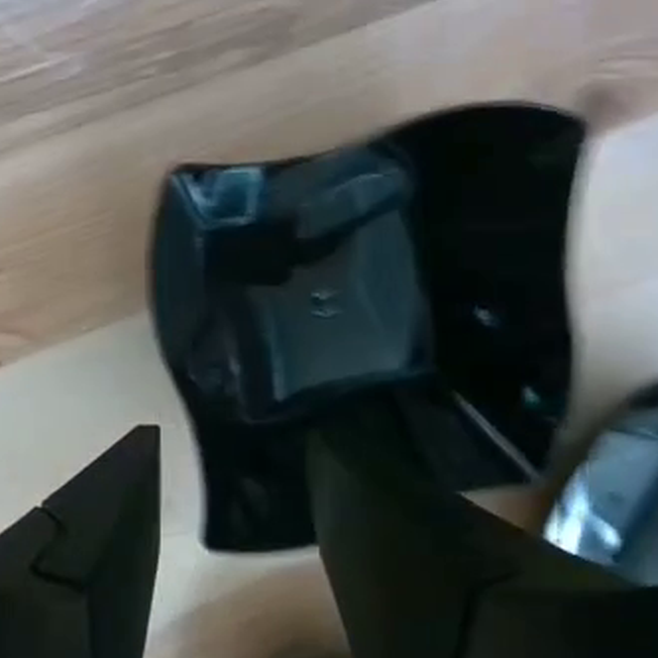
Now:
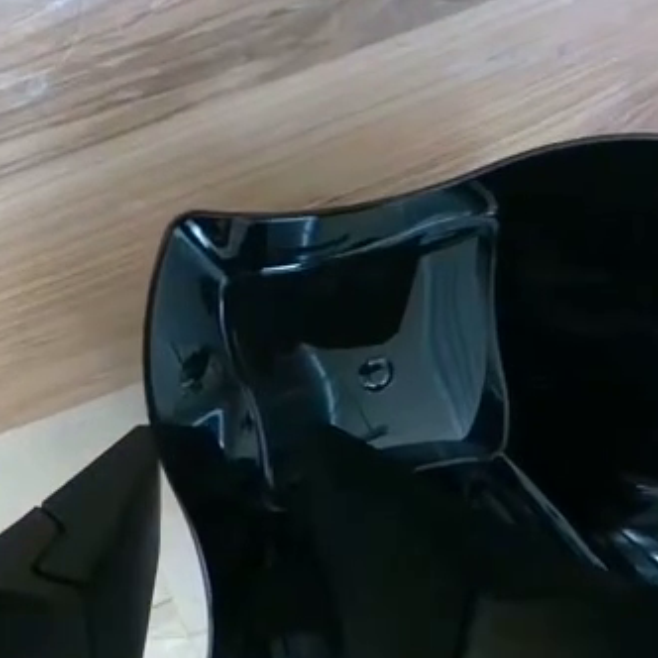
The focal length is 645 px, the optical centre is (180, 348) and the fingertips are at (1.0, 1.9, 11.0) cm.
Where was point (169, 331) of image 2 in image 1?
[169, 269]
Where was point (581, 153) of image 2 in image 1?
[463, 118]
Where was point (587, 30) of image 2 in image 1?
[493, 31]
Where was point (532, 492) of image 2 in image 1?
[457, 402]
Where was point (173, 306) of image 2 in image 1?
[172, 247]
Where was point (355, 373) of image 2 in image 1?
[311, 303]
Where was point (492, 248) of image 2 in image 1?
[412, 200]
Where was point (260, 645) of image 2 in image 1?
[244, 509]
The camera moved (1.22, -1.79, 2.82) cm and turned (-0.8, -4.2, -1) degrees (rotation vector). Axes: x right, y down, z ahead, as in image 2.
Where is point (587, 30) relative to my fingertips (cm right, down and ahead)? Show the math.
In image 1: (493, 31)
Lens distortion: small
Corrected for the turn = (493, 31) rotated by (0.8, 4.2, 1) degrees = (562, 13)
Disparity in x = 562 - 587 = -25 px
Pixels from centre = 562 - 180 = 382 px
Depth = (focal length × move right - pixels from centre × move ahead) / disparity = (645 × 1.22 - 382 × 2.82) / (-25) = (786.9 - 1077.24) / (-25) = -290.34 / (-25) = 11.6 cm
Right of the camera ≈ 7.4 cm
Down from the camera ≈ -5.8 cm
From the fingertips = (right, down, depth) - fingertips = (7.4, -5.8, 11.6) - (1.0, 1.9, 11.0) = (6.4, -7.7, 0.6) cm
Between the fingers? no
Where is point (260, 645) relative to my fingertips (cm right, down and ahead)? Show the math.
In image 1: (244, 509)
Lens distortion: small
Corrected for the turn = (244, 509) rotated by (0.8, 4.2, 1) degrees = (289, 503)
Disparity in y = 503 - 645 = -142 px
Pixels from centre = 503 - 348 = 155 px
Depth = (focal length × move down - pixels from centre × move ahead) / disparity = (645 × (-1.79) - 155 × 2.82) / (-142) = (-1154.55 - 437.1) / (-142) = -1591.65 / (-142) = 11.2 cm
Right of the camera = (x - centre x) × depth / focal length = (260 - 180) × 11.2 / 645 = 1.4 cm
Down from the camera = (y - centre y) × depth / focal length = (645 - 348) × 11.2 / 645 = 5.2 cm
From the fingertips = (right, down, depth) - fingertips = (1.4, 5.2, 11.2) - (1.0, 1.9, 11.0) = (0.4, 3.3, 0.2) cm
Between the fingers? no
